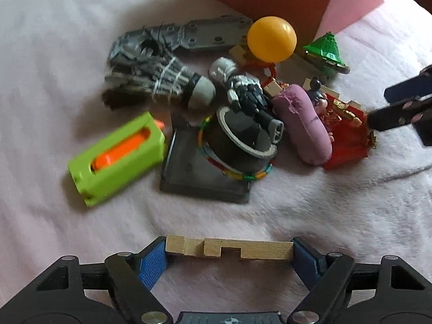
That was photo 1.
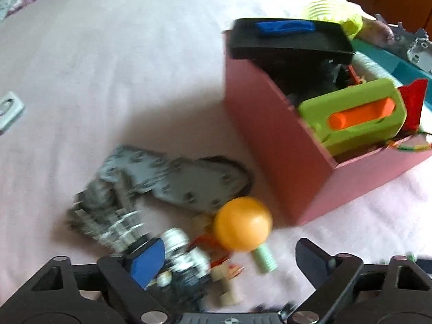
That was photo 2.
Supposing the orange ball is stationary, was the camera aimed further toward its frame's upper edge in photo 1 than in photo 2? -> no
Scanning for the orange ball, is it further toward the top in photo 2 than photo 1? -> no
